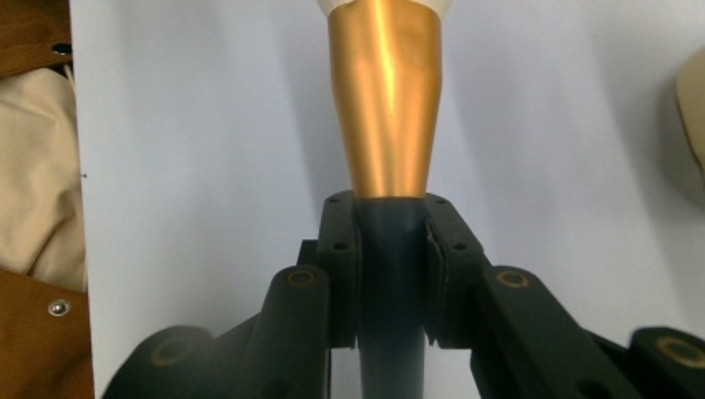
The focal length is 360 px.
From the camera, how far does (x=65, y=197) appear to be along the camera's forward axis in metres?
0.223

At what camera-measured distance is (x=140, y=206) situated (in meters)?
0.183

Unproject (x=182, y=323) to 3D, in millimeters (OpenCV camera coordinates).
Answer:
(-83, 61, 176)

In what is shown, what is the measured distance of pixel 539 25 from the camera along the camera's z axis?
0.589 feet

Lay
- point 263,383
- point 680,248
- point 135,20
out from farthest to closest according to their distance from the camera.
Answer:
point 135,20
point 680,248
point 263,383

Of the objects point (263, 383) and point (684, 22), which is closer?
point (263, 383)

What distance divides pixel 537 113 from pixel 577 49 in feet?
0.127

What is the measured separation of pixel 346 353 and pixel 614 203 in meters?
0.144

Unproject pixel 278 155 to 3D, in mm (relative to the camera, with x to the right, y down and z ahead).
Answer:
(-37, -22, 182)

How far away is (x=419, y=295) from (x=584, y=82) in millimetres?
159

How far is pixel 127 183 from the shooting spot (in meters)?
0.185

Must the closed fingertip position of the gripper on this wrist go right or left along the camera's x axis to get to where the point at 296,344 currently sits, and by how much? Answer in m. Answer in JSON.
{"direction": "left", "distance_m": 0.017}

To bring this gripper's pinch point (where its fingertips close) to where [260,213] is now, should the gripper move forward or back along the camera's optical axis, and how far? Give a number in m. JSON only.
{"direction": "forward", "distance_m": 0.067}

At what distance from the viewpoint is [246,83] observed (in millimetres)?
187

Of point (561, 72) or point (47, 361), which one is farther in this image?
point (47, 361)

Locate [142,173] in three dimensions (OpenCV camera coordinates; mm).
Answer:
(-108, -13, 185)

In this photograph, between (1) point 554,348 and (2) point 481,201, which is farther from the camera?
(2) point 481,201

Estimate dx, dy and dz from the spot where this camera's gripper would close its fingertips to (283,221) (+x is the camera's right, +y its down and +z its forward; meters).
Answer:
(-0.042, 0.005, 0.066)

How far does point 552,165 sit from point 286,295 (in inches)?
6.21

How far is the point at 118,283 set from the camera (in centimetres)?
18.0

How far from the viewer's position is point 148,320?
0.582 ft

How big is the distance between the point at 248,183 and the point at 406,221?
12.5cm

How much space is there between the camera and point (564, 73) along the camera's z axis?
176mm

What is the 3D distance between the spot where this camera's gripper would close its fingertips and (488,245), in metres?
0.082

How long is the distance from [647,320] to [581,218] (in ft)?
0.174

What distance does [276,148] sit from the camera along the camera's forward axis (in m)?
0.182

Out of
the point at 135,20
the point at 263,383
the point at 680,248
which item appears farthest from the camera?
the point at 135,20
